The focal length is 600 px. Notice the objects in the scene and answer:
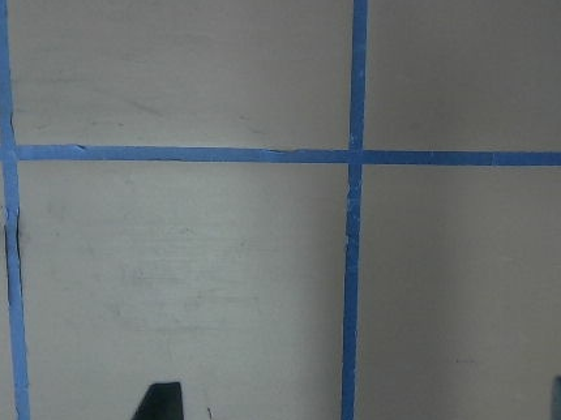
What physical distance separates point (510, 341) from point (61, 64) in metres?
0.374

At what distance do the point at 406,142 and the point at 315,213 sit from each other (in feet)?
0.266

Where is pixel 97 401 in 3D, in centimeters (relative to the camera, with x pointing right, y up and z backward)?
(-13.5, -14.0, -46.3)

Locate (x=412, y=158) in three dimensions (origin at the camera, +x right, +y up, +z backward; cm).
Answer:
(9.3, 3.6, -41.7)

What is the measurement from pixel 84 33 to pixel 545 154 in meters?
0.328

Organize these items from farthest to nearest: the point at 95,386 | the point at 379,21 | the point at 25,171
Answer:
the point at 95,386
the point at 25,171
the point at 379,21

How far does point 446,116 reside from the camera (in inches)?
16.15

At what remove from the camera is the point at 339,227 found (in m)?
0.429

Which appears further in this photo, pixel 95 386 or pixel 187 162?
pixel 95 386

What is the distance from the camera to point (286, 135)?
1.367ft

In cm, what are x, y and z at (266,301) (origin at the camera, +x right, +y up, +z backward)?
(-1.0, -6.6, -44.3)

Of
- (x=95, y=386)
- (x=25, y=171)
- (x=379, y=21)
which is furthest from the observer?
(x=95, y=386)

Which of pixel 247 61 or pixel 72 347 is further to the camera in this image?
pixel 72 347

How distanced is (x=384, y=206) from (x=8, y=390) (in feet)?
1.004

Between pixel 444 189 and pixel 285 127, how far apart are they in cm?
12.1

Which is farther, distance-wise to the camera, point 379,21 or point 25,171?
point 25,171

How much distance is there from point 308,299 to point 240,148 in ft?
0.393

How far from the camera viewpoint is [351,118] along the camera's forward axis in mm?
413

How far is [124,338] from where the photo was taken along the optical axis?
45.2cm

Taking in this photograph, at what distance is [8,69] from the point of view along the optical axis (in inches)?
16.30

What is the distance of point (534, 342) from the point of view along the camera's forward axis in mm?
442

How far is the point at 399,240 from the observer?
43.0cm

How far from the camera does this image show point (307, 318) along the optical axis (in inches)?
17.50
